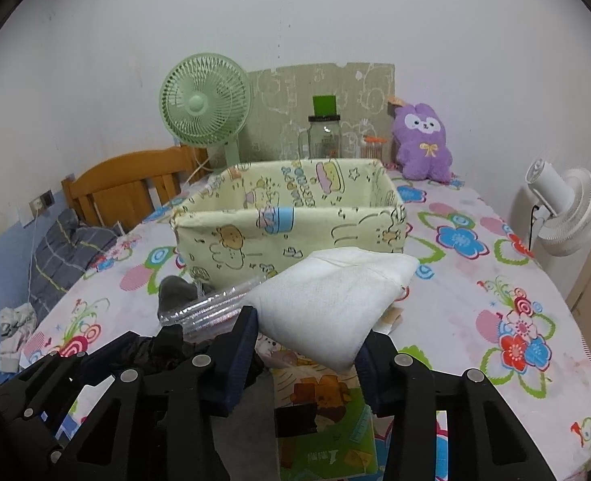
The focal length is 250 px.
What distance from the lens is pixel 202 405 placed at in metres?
0.058

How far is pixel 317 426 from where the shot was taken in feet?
0.337

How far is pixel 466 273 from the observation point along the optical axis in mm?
230

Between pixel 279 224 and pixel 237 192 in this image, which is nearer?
pixel 279 224

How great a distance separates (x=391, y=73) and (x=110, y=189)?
3.563ft

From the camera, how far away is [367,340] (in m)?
0.088

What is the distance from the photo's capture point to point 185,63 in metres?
0.381

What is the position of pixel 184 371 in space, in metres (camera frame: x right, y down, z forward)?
(-0.037, 0.043, 0.068)

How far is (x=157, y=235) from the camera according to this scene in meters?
0.391

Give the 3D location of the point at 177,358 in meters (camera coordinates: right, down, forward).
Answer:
(-0.062, 0.061, 0.109)

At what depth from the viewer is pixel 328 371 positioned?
4.88 inches

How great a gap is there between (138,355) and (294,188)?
10.17 inches

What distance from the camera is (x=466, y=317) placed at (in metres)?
0.181

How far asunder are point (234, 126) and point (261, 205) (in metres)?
0.248

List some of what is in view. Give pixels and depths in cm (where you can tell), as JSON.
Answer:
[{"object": "printed cartoon sheet", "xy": [324, 430], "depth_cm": 10.1}, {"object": "white cloth pouch", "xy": [332, 300], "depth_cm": 10.2}, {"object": "wooden headboard", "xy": [130, 183], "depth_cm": 78.5}, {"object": "flower-print bench cover", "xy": [486, 280], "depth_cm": 21.5}, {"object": "white fan", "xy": [566, 219]}, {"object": "yellow fabric bin", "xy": [292, 219], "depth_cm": 17.6}]

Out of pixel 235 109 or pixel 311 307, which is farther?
pixel 235 109

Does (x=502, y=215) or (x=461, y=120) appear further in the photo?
(x=502, y=215)

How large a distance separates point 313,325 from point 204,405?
5.3 centimetres
